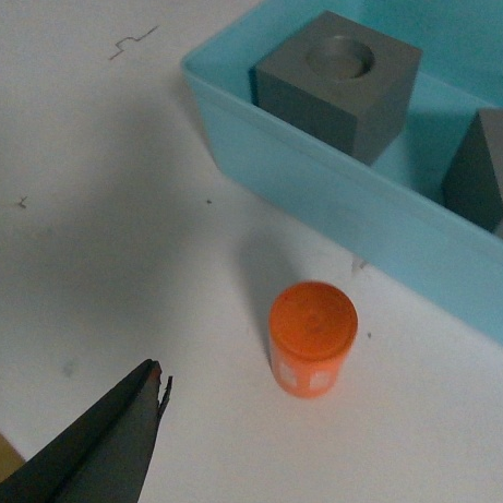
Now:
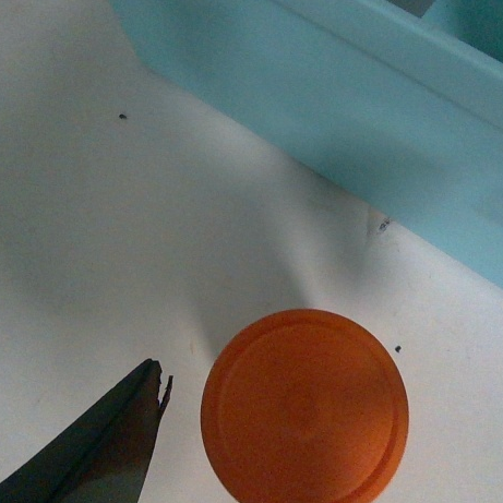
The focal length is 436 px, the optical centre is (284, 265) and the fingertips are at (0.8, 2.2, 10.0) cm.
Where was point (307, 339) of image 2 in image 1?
[316, 294]
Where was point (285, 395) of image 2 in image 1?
[305, 314]
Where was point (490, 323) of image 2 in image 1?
[429, 324]
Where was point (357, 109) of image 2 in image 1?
[342, 200]
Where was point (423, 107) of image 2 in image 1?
[372, 200]
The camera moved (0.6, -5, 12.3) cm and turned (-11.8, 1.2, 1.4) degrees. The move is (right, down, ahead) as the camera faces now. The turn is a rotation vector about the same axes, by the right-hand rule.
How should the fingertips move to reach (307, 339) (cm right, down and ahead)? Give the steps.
Same point in image 1: (316, 294)
Lens distortion: small
Corrected for the turn = (316, 294) rotated by (11.8, -1.2, -1.4) degrees = (307, 203)
Disparity in y = 203 − 339 = -136 px
Pixels from centre = 203 − 265 = -62 px
Depth = (focal length × move down − pixels from centre × move ahead) ÷ disparity = (436 × (-5) − (-62) × 12.3) ÷ (-136) = (-2180 − (-762.6)) ÷ (-136) = -1417.4 ÷ (-136) = 10.4 cm
Right of the camera = (x − centre x) × depth ÷ focal length = (307 − 284) × 10.4 ÷ 436 = 0.5 cm
Down from the camera = (y − centre y) × depth ÷ focal length = (339 − 265) × 10.4 ÷ 436 = 1.8 cm
From the fingertips = (right, down, depth) − fingertips = (0.5, 1.8, 10.4) − (0.8, 2.2, 10.0) = (-0.3, -0.4, 0.4) cm
Between the fingers? maybe
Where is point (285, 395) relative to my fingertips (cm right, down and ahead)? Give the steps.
Same point in image 1: (305, 314)
Lens distortion: small
Corrected for the turn = (305, 314) rotated by (11.8, -1.2, -1.4) degrees = (296, 223)
Disparity in y = 223 − 395 = -172 px
Pixels from centre = 223 − 265 = -42 px
Depth = (focal length × move down − pixels from centre × move ahead) ÷ disparity = (436 × (-5) − (-42) × 12.3) ÷ (-172) = (-2180 − (-516.6)) ÷ (-172) = -1663.4 ÷ (-172) = 9.7 cm
Right of the camera = (x − centre x) × depth ÷ focal length = (285 − 284) × 9.7 ÷ 436 = 0.0 cm
Down from the camera = (y − centre y) × depth ÷ focal length = (395 − 265) × 9.7 ÷ 436 = 2.9 cm
From the fingertips = (right, down, depth) − fingertips = (0.0, 2.9, 9.7) − (0.8, 2.2, 10.0) = (-0.8, 0.7, -0.3) cm
Between the fingers? yes
